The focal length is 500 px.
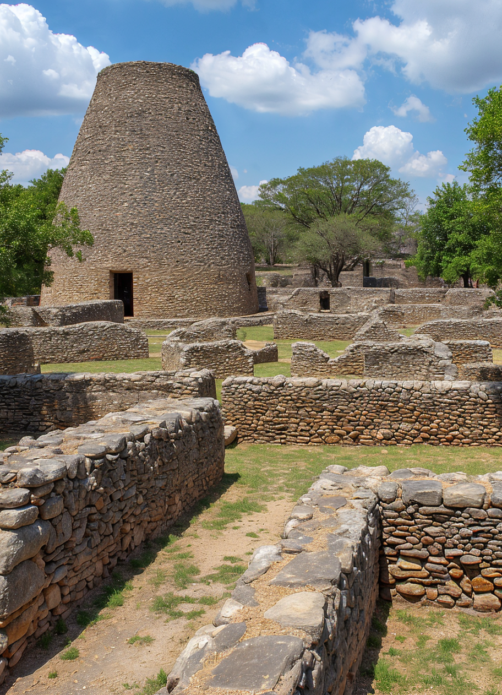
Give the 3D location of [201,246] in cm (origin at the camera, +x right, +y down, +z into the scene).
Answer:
(-280, -575, 2804)

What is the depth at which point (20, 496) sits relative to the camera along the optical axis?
3895 millimetres

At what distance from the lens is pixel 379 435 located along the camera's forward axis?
962cm

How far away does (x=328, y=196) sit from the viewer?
176 ft

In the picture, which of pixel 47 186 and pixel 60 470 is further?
pixel 47 186

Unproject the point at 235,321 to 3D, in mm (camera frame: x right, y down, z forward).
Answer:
(-795, -1392, 25887)

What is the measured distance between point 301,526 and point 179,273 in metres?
24.2

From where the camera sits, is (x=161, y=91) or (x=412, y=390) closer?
(x=412, y=390)

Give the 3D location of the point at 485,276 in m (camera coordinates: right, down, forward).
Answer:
(6.37, -1.93, 13.19)

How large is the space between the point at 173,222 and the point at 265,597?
2593 centimetres

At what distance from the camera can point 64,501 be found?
429 centimetres

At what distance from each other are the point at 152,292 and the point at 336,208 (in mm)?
32435

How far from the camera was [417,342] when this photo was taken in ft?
44.8

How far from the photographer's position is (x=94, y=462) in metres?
4.80

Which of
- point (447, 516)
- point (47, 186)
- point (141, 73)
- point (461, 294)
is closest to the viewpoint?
point (447, 516)

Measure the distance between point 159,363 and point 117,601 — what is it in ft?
42.6

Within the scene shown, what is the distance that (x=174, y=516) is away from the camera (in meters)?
6.37

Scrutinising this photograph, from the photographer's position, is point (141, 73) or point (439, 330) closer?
point (439, 330)

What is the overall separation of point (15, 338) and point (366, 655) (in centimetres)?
1376

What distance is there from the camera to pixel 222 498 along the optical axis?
7.33 metres

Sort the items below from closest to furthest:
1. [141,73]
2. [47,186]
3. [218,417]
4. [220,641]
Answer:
[220,641]
[218,417]
[141,73]
[47,186]

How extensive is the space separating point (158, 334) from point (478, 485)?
69.4 feet

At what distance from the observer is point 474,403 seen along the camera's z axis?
9347 mm
